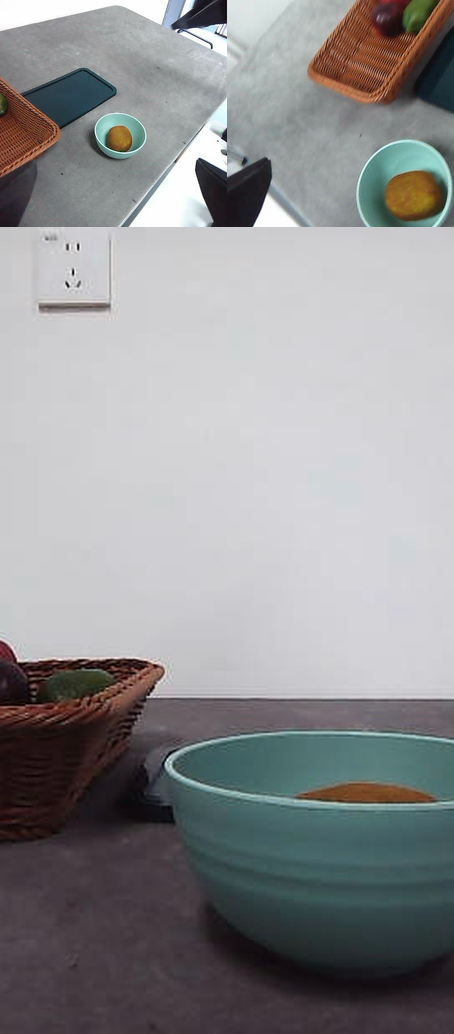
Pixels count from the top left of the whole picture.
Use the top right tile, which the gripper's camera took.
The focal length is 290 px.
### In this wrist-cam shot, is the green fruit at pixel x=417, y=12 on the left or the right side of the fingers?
right

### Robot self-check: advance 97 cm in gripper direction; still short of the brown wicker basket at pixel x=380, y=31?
no

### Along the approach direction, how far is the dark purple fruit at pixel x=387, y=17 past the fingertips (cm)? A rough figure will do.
42

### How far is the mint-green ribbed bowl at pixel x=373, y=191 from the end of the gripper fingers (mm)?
280

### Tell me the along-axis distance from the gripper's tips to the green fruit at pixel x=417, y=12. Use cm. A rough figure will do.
40

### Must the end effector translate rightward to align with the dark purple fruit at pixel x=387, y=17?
yes

